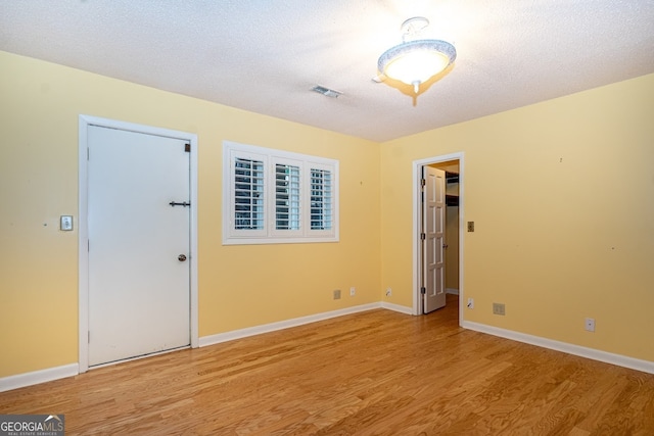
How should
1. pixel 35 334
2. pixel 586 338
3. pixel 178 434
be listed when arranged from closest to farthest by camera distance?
1. pixel 178 434
2. pixel 35 334
3. pixel 586 338

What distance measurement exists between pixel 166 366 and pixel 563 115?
4.43 m

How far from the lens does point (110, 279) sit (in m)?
2.97

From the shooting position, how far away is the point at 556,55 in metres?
2.54

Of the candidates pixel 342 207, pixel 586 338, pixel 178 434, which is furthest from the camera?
pixel 342 207

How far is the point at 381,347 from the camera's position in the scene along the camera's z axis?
11.3ft

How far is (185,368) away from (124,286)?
36.2 inches

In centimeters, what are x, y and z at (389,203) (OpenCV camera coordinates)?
(94, -21, 505)

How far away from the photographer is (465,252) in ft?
13.4

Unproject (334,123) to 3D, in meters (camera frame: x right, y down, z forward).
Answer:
(0.10, -1.19, 4.21)

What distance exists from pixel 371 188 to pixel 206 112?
2556 millimetres

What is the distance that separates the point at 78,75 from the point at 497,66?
3463mm

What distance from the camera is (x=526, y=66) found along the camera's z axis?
2.71m

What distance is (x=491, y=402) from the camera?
237 cm

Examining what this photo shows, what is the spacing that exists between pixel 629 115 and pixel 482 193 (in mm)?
1439

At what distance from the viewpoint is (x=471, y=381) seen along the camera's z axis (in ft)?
8.82

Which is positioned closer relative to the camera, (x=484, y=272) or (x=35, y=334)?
(x=35, y=334)

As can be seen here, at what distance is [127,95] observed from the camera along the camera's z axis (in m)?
3.04

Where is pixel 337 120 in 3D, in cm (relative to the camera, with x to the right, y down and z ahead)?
(13, -119, 412)

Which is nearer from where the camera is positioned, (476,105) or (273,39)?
(273,39)

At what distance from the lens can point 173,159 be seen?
10.9ft

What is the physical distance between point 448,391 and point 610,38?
2745 millimetres

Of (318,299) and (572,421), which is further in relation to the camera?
(318,299)
